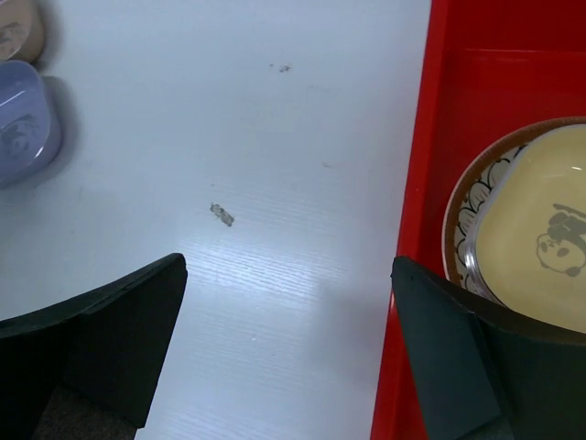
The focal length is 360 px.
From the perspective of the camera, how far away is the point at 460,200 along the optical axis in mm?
278

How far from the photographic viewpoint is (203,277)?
351mm

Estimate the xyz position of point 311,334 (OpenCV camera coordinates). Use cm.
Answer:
(0.9, 10.4, 32.0)

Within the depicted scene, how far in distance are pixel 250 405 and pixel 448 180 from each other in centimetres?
26.8

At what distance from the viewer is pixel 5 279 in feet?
1.30

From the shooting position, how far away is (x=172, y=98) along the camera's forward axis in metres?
0.40

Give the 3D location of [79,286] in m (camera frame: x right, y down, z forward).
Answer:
(-0.234, 0.073, 0.376)

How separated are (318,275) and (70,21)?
448mm

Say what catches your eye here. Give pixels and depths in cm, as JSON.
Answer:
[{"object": "countertop", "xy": [229, 137], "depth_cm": 37.5}, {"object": "plastic bin", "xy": [430, 137], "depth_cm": 25.5}]

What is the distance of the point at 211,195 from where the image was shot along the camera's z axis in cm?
36.6

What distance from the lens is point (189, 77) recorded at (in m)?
0.40

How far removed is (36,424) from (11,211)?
1.467ft

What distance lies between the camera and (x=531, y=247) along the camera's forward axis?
0.26m

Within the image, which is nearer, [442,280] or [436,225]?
[442,280]

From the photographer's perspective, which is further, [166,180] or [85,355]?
[166,180]

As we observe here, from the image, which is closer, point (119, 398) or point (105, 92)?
point (119, 398)

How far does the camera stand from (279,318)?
0.33 metres

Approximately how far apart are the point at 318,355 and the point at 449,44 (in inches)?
12.16
